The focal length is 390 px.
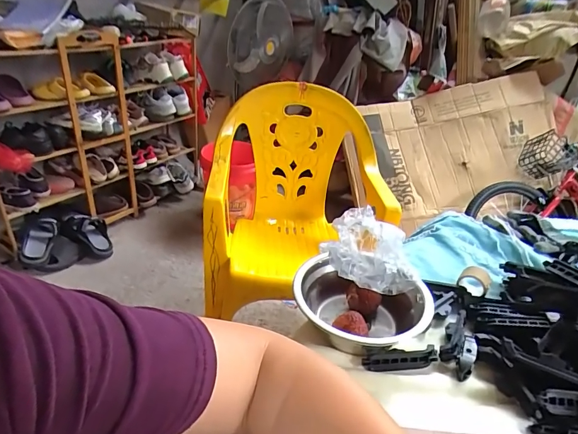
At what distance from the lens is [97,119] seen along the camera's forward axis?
5.840 feet

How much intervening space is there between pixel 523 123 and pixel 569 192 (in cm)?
41.6

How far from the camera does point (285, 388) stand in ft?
0.877

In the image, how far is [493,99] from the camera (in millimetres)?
2087

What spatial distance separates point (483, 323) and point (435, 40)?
2.437 m

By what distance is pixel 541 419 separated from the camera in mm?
323

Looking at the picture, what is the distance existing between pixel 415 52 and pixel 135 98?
1.683 meters

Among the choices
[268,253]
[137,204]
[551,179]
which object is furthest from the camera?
[137,204]

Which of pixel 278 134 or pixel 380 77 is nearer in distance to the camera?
pixel 278 134

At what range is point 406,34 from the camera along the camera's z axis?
7.417ft

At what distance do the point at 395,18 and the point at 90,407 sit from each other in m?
2.409

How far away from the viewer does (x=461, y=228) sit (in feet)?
1.915

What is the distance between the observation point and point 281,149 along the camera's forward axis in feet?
4.749

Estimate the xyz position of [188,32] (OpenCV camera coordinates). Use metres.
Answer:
(-0.606, -1.115, 2.351)

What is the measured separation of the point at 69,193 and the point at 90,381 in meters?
1.906

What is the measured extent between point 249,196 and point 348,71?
1006 mm

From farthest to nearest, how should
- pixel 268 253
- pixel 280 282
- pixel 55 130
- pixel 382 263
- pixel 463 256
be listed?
pixel 55 130
pixel 268 253
pixel 280 282
pixel 463 256
pixel 382 263

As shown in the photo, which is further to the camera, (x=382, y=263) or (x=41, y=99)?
(x=41, y=99)

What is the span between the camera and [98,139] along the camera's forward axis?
1.775 meters

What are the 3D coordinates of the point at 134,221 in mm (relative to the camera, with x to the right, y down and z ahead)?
(-851, 26, 2141)

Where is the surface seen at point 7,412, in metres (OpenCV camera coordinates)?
(-0.129, 0.090, 0.178)

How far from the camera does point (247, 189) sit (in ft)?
6.693

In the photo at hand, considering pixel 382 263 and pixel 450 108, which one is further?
pixel 450 108
